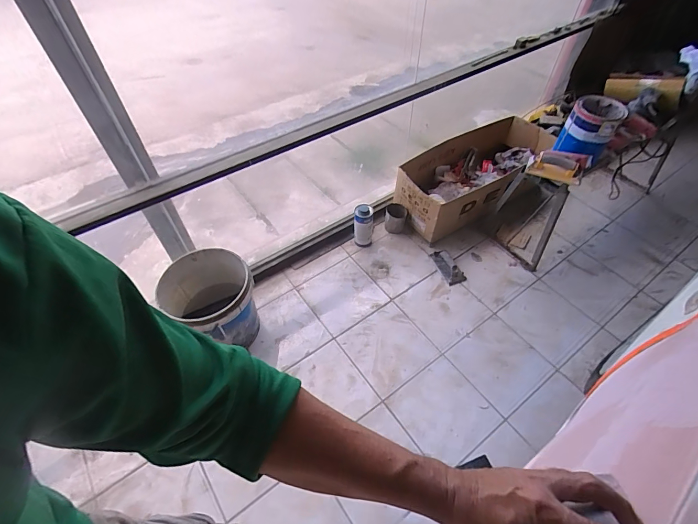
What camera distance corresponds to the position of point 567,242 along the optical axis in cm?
179.5

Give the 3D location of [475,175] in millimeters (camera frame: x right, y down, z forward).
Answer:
(670, -456, 1955)

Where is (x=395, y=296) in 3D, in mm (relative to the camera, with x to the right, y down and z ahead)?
(206, 152, 1640)

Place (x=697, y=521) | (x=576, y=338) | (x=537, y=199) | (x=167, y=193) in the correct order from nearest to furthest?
(x=697, y=521) < (x=167, y=193) < (x=576, y=338) < (x=537, y=199)

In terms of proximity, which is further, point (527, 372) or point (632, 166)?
point (632, 166)

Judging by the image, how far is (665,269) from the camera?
5.580ft

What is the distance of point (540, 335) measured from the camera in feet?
4.901

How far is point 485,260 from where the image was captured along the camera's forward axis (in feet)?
5.802

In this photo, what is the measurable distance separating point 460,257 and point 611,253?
72.8cm

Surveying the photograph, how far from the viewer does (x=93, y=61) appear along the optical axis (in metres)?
0.918

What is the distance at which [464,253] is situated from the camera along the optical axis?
178.4 centimetres

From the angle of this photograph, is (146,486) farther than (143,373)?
Yes

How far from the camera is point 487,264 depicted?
5.767 ft

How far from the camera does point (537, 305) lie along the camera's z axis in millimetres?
1592

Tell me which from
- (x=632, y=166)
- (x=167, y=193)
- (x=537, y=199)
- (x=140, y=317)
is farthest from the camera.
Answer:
(x=632, y=166)

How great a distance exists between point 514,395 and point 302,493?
31.69 inches

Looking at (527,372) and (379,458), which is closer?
(379,458)

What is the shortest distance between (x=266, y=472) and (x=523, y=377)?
1288 mm

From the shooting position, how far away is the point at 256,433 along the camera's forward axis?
34.0cm

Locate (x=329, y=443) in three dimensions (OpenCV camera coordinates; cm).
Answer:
(-1.8, 16.9, 34.4)

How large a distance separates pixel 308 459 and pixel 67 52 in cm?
108.2

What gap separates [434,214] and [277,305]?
820 mm

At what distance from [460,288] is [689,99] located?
1345 mm
